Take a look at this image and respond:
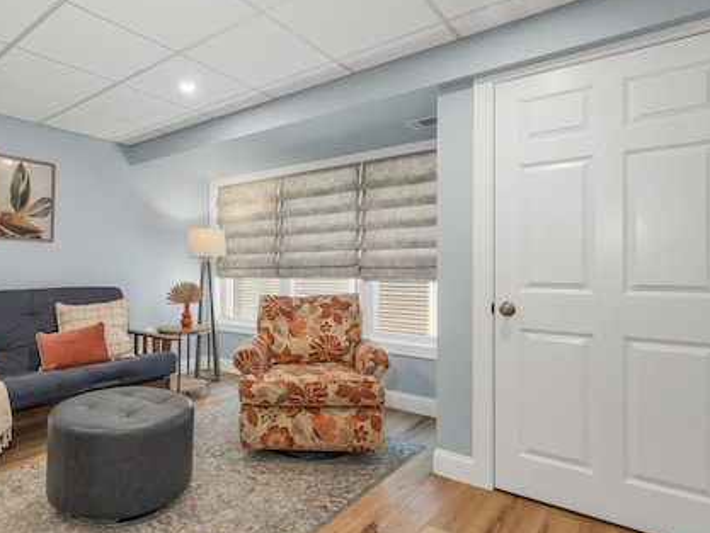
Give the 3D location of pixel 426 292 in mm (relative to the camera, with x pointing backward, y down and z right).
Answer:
(-3996, 206, 543)

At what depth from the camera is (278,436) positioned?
2722 millimetres

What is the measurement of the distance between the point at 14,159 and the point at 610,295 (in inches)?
162

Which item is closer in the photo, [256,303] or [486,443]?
[486,443]

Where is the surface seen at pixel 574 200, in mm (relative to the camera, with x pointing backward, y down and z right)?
(-2466, -322, 1023)

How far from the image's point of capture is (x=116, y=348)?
11.3 ft

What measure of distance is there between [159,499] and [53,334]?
1.80 meters

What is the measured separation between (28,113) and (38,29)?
4.78 feet

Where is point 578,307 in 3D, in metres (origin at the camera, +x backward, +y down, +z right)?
(-2.46, 0.19, 1.03)

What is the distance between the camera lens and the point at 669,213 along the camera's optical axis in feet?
7.47

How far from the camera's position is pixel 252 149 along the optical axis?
3.84 meters

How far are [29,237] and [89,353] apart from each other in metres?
1.20

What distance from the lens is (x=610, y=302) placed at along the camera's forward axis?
7.84 ft

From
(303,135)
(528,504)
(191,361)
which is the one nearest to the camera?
(528,504)

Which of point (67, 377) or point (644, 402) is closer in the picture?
point (644, 402)

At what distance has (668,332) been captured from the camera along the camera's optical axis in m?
2.28

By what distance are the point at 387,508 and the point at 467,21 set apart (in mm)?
2414

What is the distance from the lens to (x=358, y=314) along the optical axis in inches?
134

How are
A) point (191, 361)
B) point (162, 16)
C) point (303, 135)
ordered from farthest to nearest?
point (191, 361), point (303, 135), point (162, 16)

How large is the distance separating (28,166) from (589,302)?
13.2 ft

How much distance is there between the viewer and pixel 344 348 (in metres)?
3.30

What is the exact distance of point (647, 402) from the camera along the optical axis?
2315 mm
